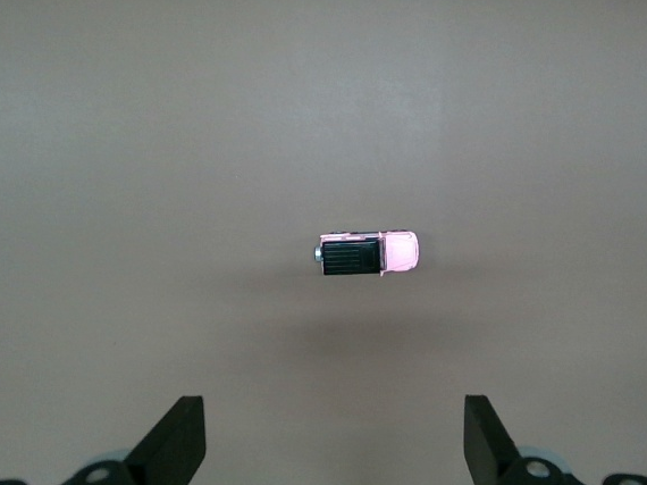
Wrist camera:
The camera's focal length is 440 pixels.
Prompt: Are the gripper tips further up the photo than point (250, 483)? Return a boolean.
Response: True.

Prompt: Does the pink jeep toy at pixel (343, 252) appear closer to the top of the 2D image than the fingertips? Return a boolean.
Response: True.

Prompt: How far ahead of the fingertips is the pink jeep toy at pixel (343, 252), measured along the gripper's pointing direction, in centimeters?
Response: About 37.8 centimeters, forward only.

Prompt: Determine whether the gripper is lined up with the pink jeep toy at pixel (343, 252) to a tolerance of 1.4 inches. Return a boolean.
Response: True

